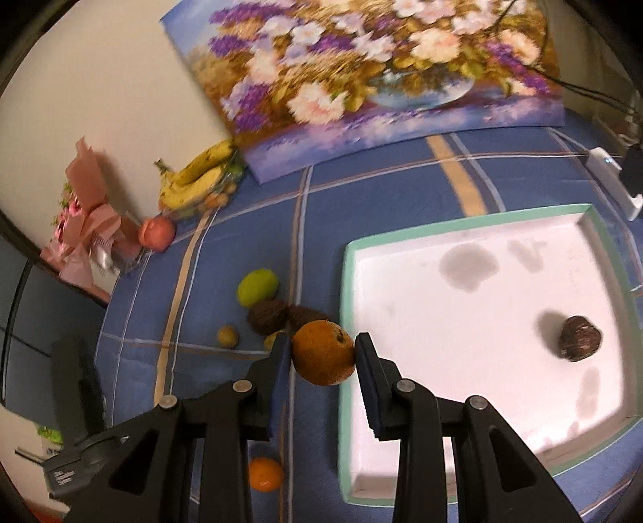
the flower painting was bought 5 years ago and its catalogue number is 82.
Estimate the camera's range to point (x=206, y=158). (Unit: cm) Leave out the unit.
37.9
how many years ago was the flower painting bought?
the flower painting was bought 5 years ago.
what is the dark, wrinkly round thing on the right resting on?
it's resting on the white tray with the green rim.
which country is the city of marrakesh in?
marrakesh is in morocco.
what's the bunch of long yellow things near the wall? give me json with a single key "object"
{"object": "bananas"}
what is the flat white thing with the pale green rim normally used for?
holding or carrying things
